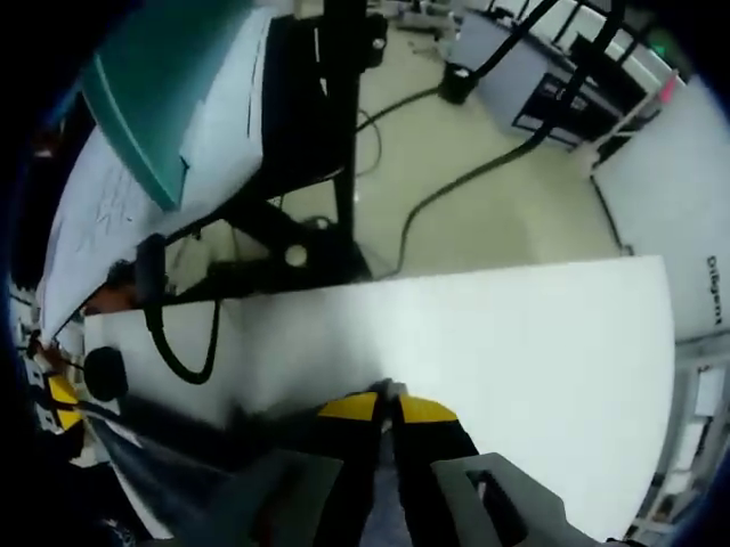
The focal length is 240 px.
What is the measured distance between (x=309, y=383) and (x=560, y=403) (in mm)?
254

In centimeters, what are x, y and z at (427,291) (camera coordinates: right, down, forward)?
(3.9, 0.5, 19.7)

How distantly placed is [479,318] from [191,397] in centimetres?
26.5

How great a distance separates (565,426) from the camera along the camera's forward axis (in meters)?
0.18

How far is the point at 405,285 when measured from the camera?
196 millimetres

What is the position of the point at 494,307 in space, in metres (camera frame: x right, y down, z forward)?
(0.103, 0.019, 0.200)

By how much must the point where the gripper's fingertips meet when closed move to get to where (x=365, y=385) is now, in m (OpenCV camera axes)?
(-0.022, 0.020, 0.045)

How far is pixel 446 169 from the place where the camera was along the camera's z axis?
1.29 m

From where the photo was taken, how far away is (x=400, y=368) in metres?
0.18

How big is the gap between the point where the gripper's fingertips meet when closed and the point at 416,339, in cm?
6.2

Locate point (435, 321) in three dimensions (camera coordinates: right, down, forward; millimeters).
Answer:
(45, 29, 191)

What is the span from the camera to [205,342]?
0.535ft

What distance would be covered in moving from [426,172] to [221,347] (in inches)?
52.36

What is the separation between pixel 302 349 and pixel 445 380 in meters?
0.11

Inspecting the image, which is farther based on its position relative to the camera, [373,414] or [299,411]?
[299,411]

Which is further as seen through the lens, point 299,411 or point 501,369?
point 501,369

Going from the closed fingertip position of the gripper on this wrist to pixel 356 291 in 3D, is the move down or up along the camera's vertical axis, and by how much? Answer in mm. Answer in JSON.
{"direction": "up", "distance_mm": 51}

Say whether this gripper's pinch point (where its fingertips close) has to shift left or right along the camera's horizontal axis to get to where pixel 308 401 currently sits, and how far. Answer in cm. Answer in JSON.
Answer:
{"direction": "left", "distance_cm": 6.5}

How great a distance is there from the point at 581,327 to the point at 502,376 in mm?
132

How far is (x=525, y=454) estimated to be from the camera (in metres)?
0.17

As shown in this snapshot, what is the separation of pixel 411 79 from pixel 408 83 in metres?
0.07

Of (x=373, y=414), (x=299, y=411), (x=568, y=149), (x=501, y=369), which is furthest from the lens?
(x=568, y=149)

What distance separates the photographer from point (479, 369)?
0.18 meters

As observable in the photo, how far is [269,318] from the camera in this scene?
17.6 cm

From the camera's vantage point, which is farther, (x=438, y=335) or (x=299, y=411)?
(x=438, y=335)

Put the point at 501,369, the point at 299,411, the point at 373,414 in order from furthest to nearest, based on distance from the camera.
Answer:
the point at 501,369, the point at 299,411, the point at 373,414

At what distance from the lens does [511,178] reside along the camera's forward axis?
1.34 meters
